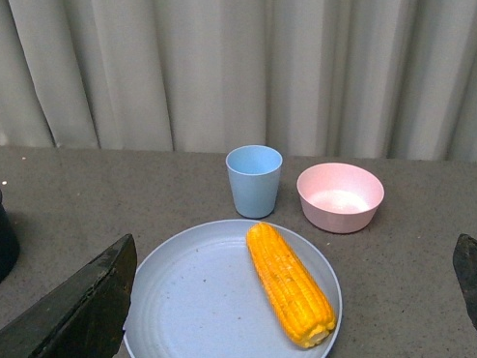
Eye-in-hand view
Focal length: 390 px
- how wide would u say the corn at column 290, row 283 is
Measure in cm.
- A grasp on the corn at column 290, row 283 requires a jaw opening of about 4.8 centimetres.
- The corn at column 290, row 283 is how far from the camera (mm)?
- In this image, the depth of the corn at column 290, row 283 is roughly 384 millimetres.
